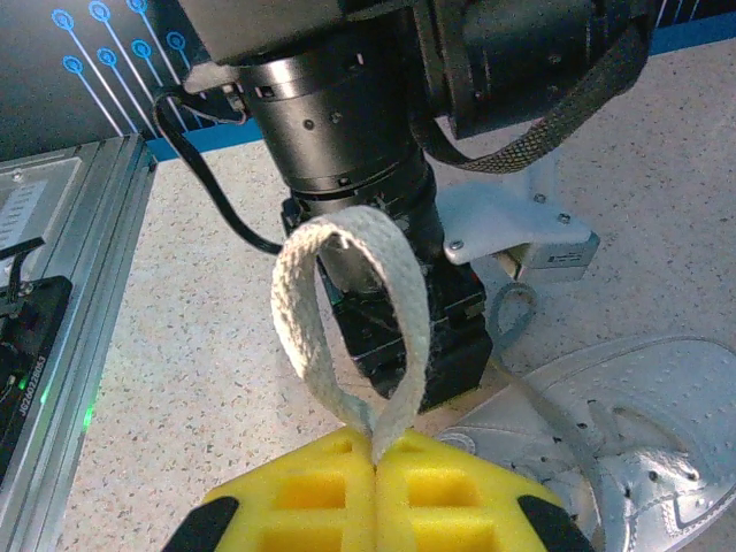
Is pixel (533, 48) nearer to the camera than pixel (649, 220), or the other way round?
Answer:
Pretty sure it's pixel (533, 48).
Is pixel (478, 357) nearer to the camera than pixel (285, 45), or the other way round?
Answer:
Pretty sure it's pixel (285, 45).
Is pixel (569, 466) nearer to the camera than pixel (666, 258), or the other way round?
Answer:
Pretty sure it's pixel (569, 466).
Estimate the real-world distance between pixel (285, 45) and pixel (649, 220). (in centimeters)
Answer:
Best guess: 30.8 cm.
